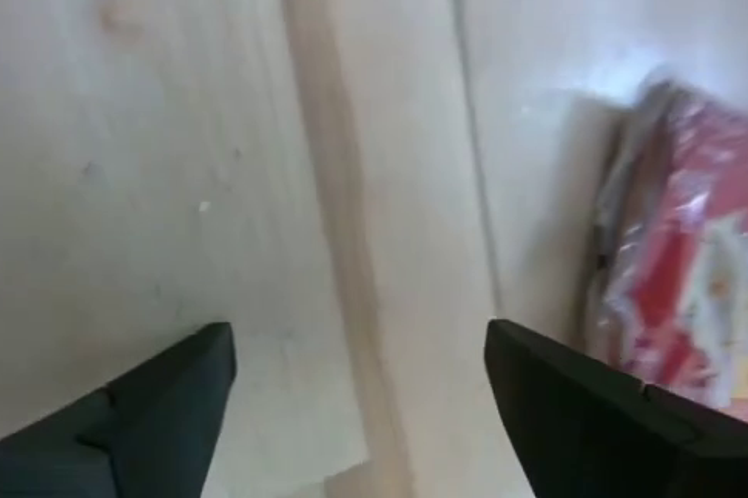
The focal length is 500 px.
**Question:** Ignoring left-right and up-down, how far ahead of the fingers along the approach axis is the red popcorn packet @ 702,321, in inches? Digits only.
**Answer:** 1.1

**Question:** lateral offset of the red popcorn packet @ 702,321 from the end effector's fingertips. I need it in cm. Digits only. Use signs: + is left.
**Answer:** -9.6

